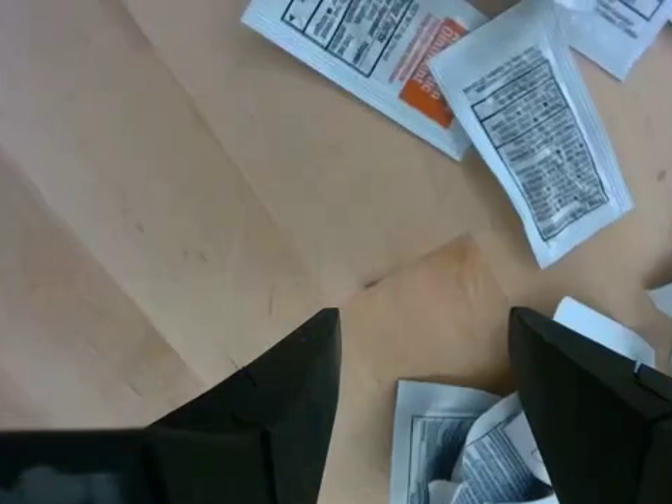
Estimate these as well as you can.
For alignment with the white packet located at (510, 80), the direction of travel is right.
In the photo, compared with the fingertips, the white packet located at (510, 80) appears higher.
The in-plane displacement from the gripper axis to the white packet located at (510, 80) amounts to 0.8 inches to the right and 2.2 inches up.
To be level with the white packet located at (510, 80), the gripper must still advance 1.1 inches.
